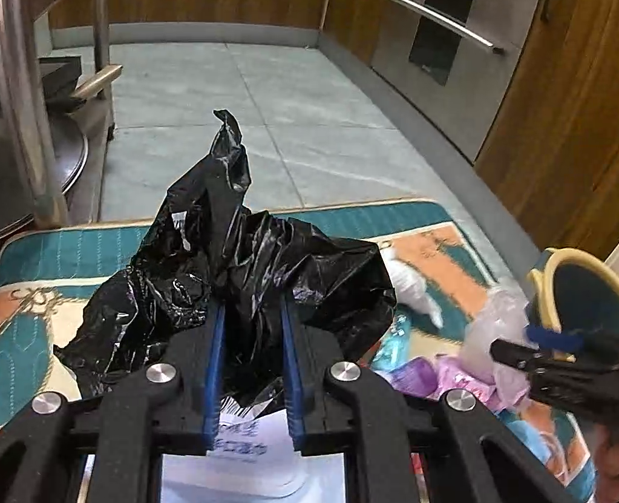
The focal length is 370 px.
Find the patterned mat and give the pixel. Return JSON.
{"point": [43, 276]}

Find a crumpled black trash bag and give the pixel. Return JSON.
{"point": [236, 276]}

